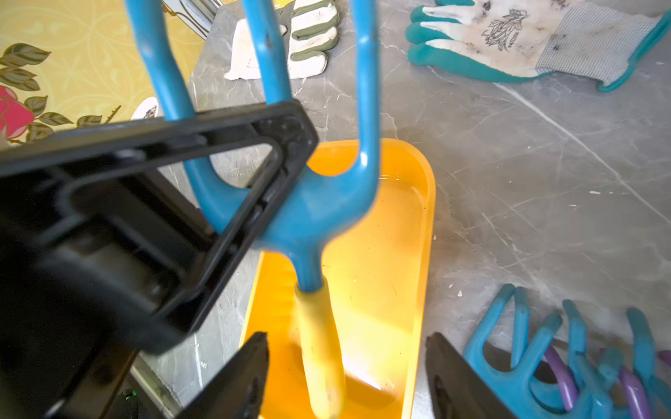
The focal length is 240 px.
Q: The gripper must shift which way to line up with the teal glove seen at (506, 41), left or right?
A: right
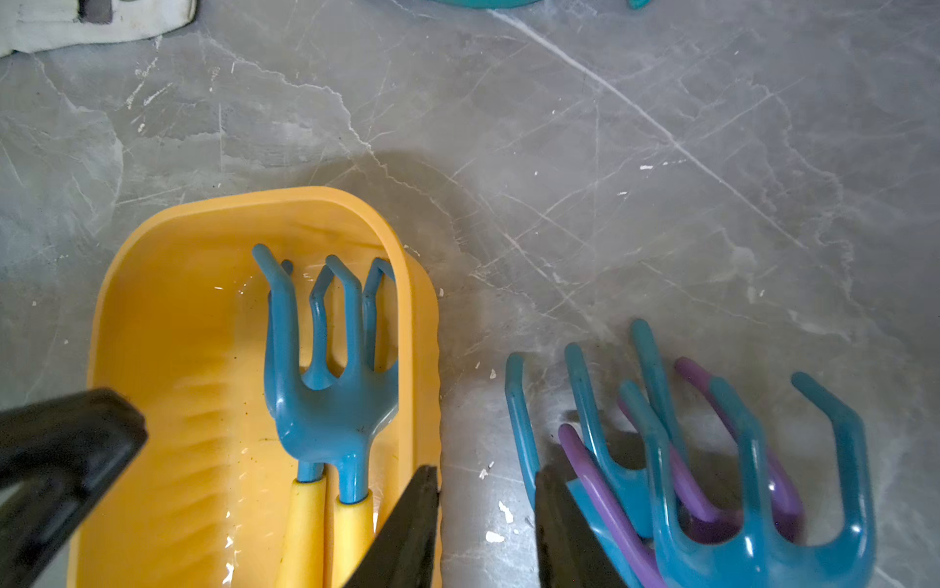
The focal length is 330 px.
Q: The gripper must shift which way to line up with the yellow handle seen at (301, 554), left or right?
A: left
